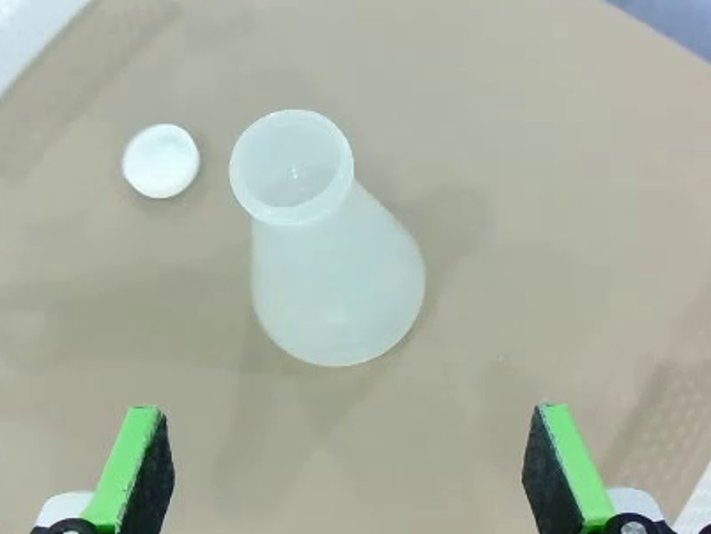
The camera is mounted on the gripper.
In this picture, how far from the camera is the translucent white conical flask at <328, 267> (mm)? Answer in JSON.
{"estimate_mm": 280}
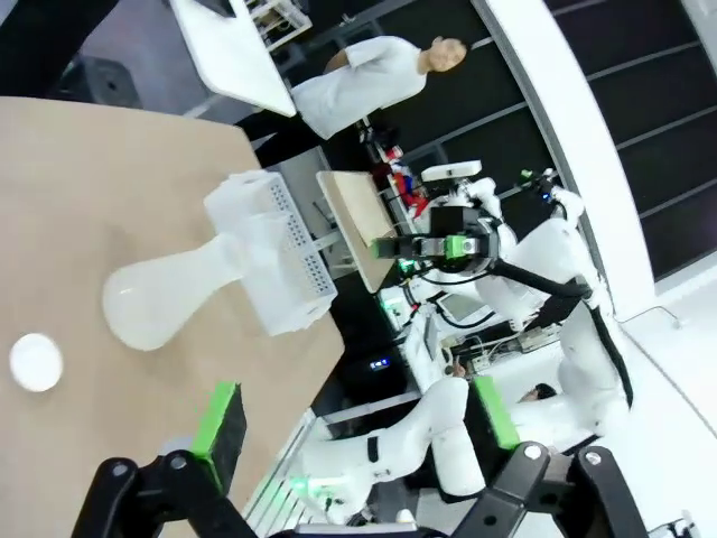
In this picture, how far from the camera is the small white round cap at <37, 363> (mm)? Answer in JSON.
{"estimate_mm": 283}
